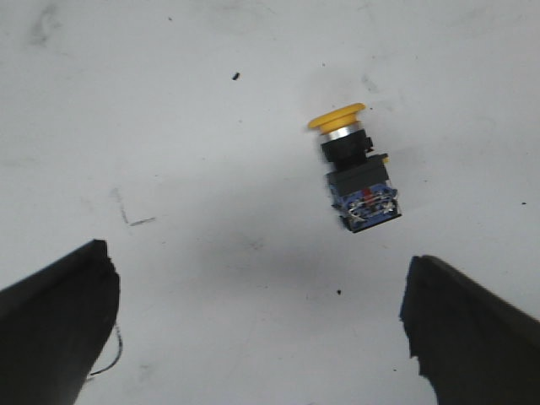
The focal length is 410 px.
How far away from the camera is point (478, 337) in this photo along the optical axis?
78 millimetres

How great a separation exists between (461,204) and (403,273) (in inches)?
2.41

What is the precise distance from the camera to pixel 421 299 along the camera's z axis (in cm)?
9.8

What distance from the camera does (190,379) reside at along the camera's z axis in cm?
27.6

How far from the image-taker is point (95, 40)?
28.3 cm

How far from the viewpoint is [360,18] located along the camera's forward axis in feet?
0.941

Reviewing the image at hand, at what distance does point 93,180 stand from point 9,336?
22.8 centimetres

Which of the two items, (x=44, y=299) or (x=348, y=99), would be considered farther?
(x=348, y=99)

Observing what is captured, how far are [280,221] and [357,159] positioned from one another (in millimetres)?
67

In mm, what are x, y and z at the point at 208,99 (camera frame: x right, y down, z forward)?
(-42, -58, 282)

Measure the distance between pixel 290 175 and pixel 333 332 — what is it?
0.359ft

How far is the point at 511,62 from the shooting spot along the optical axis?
287 millimetres

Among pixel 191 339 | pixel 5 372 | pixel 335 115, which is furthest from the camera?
pixel 191 339

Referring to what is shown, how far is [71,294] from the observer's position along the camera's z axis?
83 millimetres

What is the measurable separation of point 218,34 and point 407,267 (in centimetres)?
20.4

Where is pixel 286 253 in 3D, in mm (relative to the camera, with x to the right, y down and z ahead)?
(11, 47, 280)

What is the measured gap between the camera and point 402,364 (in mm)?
279

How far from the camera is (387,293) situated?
281 mm

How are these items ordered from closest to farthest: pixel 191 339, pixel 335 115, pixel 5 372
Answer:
1. pixel 5 372
2. pixel 335 115
3. pixel 191 339

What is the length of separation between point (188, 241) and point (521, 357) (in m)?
0.232

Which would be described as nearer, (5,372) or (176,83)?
(5,372)

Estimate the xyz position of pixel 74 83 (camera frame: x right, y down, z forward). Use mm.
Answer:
(-132, -68, 281)

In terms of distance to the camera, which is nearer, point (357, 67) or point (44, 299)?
point (44, 299)
